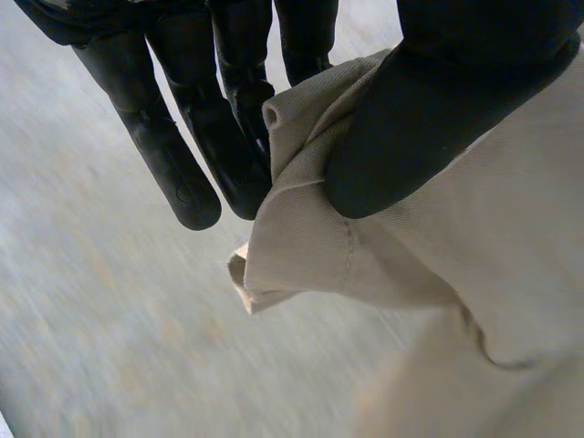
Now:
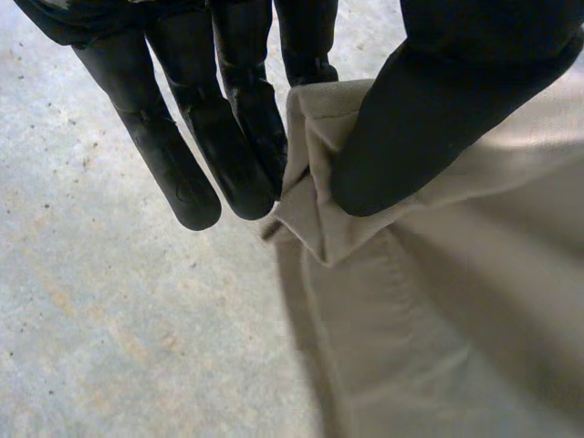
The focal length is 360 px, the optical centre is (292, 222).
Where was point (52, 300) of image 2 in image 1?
[92, 272]
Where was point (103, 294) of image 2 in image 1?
[144, 269]
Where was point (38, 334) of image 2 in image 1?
[77, 306]
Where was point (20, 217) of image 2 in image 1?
[67, 184]
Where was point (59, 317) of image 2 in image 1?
[98, 290]
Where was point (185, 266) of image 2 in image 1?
[231, 245]
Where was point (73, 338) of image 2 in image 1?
[111, 314]
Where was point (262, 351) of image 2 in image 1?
[312, 347]
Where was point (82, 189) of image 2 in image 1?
[129, 157]
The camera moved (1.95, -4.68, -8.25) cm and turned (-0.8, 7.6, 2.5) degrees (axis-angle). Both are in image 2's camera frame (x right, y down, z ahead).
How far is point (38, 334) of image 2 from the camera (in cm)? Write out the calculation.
In image 1: (77, 306)
Lens distortion: small
With the camera's turn undone = (77, 306) rotated by (0.8, -7.6, -2.5) degrees = (11, 320)
Shift in x = 11 - 38 = -27 px
Pixels from centre = 11 - 292 = -281 px
Depth = (focal length * move right - pixels from centre * move ahead) / shift = (360 * 1.95 - (-281) * (-8.25)) / (-27) = (702 - 2318.25) / (-27) = -1616.25 / (-27) = 59.9 cm
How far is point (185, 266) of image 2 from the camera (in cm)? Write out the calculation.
In image 1: (231, 245)
Lens distortion: small
With the camera's turn undone = (231, 245) rotated by (0.8, -7.6, -2.5) degrees = (182, 244)
Shift in y = 244 - 266 = -22 px
Pixels from centre = 244 - 222 = 22 px
Depth = (focal length * move down - pixels from centre * move ahead) / shift = (360 * (-4.68) - 22 * (-8.25)) / (-22) = (-1684.8 - (-181.5)) / (-22) = -1503.3 / (-22) = 68.3 cm
